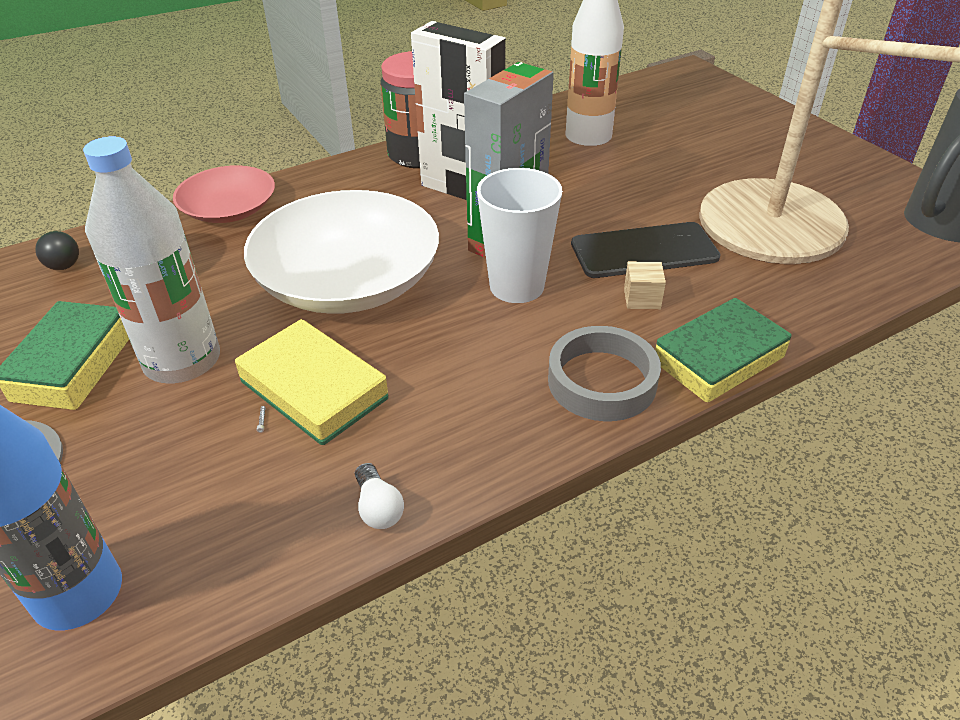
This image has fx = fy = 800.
[INFO] the bowl at (224, 193) camera range (cm): 92.7
[INFO] distance camera to the ball at (57, 250) (cm): 80.1
[INFO] depth at point (285, 206) (cm): 82.4
[INFO] more distant: point (196, 627) or the sponge at (63, 355): sponge at (63, 355)
[INFO] closer to camera (point (627, 27) vs point (821, 50)): point (821, 50)
[INFO] point (596, 55) compared to point (287, 364), nearer: point (287, 364)
